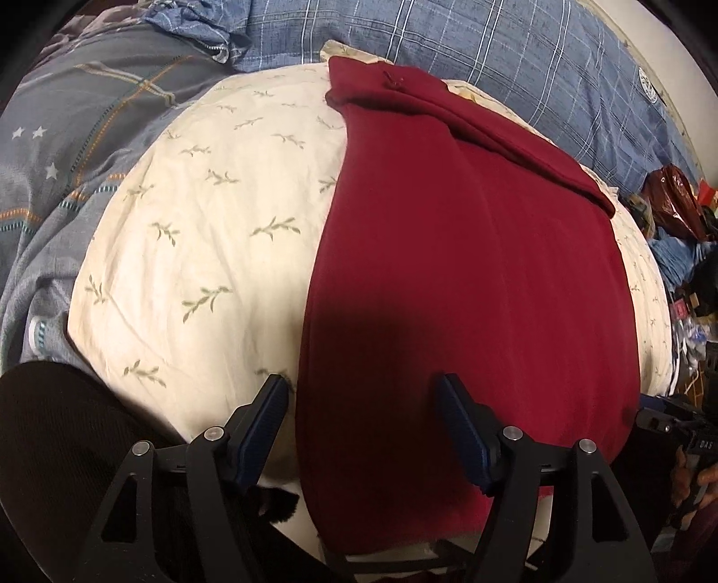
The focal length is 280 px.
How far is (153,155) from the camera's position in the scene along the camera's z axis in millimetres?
152

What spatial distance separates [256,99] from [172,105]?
0.14 m

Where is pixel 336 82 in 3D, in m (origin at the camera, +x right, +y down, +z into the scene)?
(-0.023, -0.211, 0.204)

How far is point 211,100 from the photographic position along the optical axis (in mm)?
221

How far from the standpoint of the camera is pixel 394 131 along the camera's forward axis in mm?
191

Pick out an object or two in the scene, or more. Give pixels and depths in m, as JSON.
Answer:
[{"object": "folded red garment", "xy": [471, 269], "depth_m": 0.145}]

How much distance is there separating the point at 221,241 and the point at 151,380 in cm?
7.9

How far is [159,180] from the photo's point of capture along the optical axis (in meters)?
0.14

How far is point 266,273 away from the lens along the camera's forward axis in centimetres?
12.9

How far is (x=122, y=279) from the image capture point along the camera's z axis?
0.11m

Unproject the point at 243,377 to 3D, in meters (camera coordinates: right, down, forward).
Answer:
(-0.053, 0.033, 0.115)

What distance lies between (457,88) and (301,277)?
0.49 metres

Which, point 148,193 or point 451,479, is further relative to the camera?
point 148,193

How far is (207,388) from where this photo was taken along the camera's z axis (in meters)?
0.11

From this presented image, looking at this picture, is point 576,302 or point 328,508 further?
point 576,302

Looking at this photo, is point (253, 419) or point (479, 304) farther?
point (479, 304)

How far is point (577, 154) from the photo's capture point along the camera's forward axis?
0.45 meters

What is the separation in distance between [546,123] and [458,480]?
2.226ft
